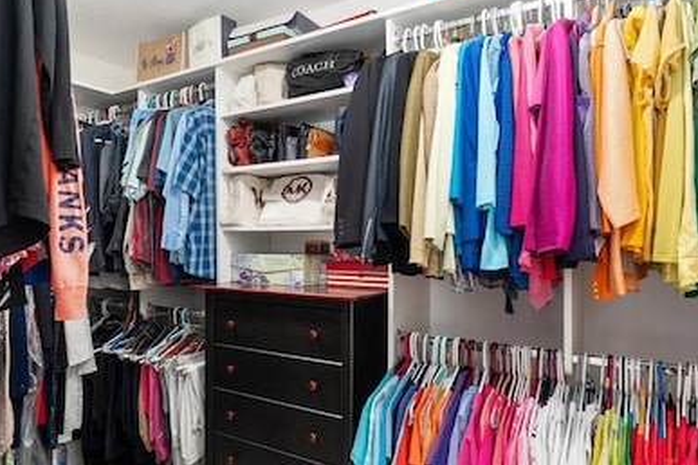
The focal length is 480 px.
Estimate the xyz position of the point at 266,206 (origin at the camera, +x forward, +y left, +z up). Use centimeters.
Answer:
(236, 42, 13)

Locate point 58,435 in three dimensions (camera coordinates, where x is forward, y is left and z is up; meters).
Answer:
(2.16, 1.36, -0.95)

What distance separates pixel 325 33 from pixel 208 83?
82 centimetres

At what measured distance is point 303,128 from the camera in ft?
7.49

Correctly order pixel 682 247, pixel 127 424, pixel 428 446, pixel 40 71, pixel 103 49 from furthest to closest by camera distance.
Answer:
pixel 103 49 > pixel 127 424 > pixel 428 446 > pixel 682 247 > pixel 40 71

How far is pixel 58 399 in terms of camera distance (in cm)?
215

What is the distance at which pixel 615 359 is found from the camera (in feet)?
5.09

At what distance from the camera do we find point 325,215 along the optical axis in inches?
84.4

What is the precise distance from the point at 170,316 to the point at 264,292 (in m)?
1.10

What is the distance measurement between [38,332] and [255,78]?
148 centimetres

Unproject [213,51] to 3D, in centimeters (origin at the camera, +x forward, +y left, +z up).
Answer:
(243, 69, 92)

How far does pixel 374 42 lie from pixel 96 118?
1.91m

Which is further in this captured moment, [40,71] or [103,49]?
[103,49]

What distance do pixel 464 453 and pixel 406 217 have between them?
0.76 meters

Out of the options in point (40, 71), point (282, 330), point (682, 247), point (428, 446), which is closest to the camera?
point (40, 71)

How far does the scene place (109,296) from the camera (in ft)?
10.0

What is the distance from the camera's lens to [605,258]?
4.57 feet

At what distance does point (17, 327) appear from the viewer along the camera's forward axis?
177 cm

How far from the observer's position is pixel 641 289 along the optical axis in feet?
5.94

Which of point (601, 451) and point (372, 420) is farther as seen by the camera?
point (372, 420)

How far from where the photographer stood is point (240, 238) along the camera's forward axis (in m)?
2.43

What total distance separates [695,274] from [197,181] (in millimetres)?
1914

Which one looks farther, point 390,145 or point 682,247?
point 390,145
